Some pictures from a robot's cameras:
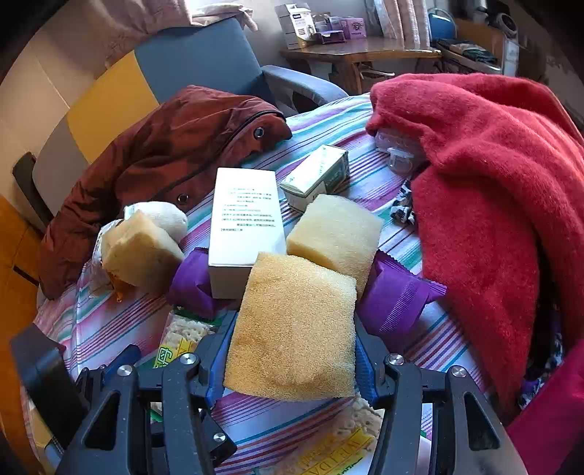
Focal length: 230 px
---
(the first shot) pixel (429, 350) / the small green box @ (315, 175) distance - 170mm
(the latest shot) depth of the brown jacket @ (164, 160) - 248mm
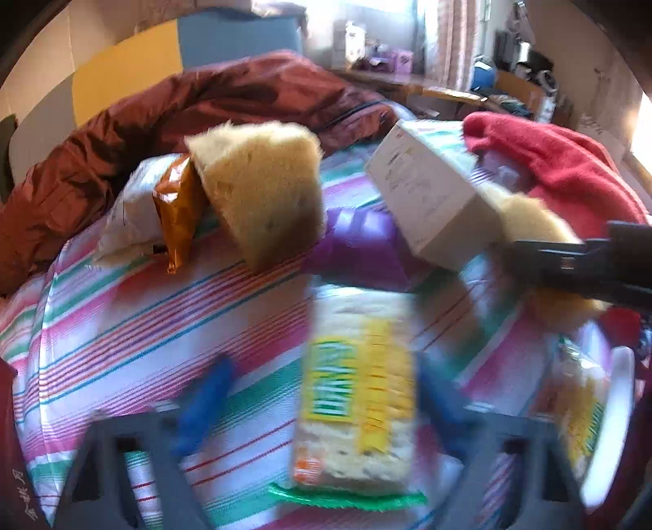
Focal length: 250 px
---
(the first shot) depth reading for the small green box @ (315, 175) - 192mm
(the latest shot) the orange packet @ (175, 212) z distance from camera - 129mm
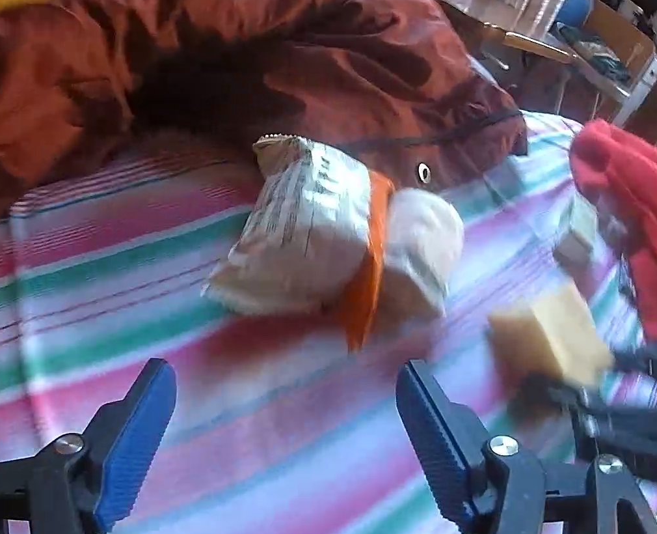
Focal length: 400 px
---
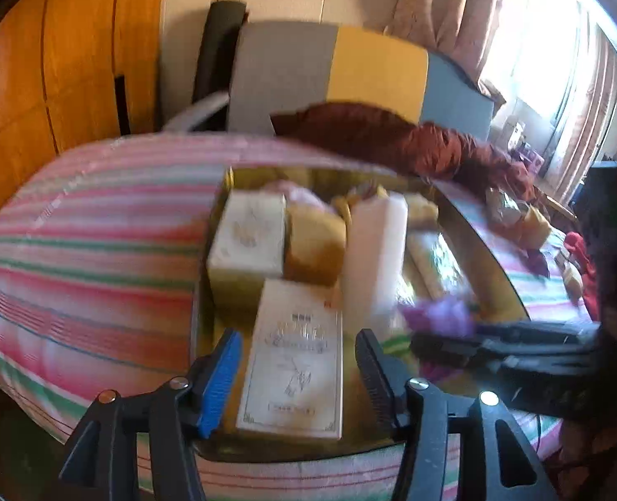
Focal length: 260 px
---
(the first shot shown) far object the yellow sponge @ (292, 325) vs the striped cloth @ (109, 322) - The striped cloth
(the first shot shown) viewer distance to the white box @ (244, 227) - 148mm
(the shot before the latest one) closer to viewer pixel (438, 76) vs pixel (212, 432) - Pixel (212, 432)
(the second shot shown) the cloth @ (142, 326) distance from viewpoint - 125mm
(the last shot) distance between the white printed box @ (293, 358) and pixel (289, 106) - 972mm
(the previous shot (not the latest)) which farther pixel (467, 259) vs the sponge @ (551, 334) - Pixel (467, 259)
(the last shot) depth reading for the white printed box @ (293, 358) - 128mm
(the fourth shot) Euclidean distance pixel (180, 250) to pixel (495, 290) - 326mm
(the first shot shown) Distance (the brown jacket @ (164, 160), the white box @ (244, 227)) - 203mm
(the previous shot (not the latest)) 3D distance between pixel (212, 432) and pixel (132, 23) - 217mm
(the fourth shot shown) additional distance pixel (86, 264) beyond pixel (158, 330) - 29mm
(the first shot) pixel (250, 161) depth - 276mm
